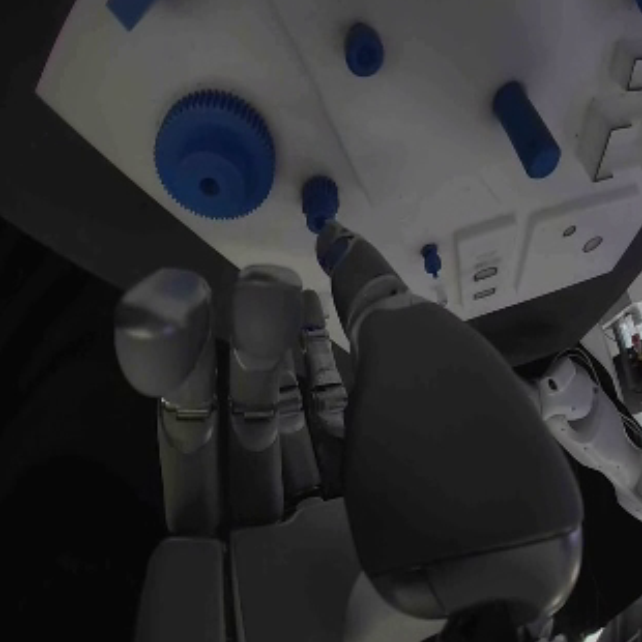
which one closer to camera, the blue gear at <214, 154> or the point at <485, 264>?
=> The blue gear at <214, 154>.
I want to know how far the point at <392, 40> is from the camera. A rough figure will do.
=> 81 mm.
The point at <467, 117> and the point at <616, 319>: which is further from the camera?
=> The point at <616, 319>.
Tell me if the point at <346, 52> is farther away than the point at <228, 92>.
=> No.
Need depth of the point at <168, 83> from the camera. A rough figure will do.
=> 99 mm.
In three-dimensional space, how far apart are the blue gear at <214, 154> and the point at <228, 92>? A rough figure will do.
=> 24 mm.
